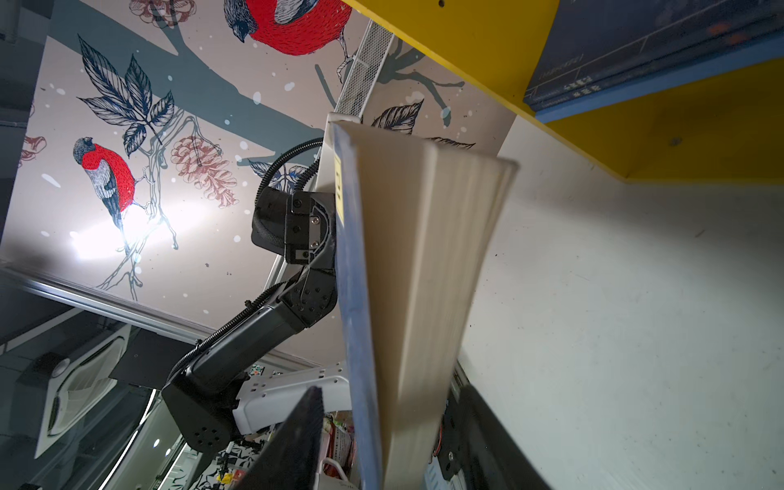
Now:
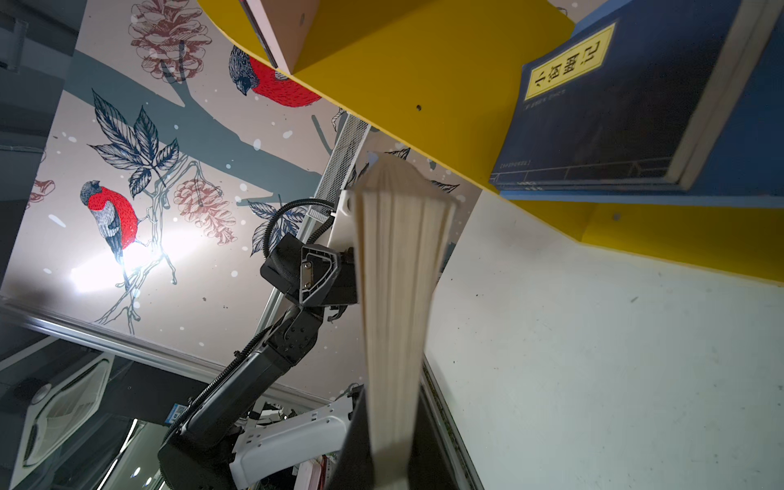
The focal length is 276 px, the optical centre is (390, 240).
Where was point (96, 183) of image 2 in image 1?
[88, 140]
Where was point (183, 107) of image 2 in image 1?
[176, 55]
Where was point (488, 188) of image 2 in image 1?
[523, 110]
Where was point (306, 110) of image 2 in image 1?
[308, 59]
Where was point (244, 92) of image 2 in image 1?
[241, 38]
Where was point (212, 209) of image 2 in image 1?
[211, 169]
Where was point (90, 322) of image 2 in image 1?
[92, 287]
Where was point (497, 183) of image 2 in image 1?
[535, 99]
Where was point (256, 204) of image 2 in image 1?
[257, 164]
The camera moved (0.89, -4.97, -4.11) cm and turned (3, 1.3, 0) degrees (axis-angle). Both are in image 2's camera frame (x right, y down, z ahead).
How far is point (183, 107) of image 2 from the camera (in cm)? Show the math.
Same point in image 1: (176, 55)
Lens distortion: small, but non-square pixels can throw off triangulation
Depth ≈ 63.2 cm
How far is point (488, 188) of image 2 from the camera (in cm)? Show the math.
Same point in image 1: (523, 110)
Lens distortion: small, but non-square pixels can throw off triangulation
Depth ≈ 32.4 cm
